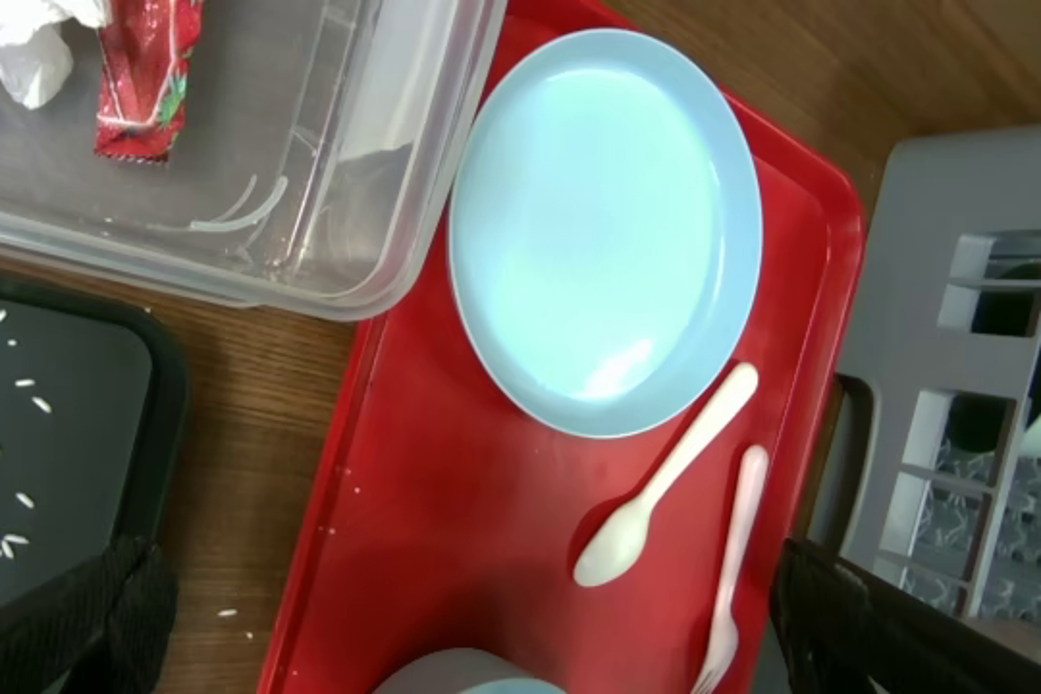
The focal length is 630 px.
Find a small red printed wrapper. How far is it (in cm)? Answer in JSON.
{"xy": [145, 87], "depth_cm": 19.6}
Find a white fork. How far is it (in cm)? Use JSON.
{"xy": [733, 560], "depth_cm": 37.2}
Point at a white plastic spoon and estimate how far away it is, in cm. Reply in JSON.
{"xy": [666, 480], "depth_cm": 33.7}
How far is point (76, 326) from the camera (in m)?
0.210
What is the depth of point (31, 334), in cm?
20.4
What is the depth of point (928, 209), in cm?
38.9
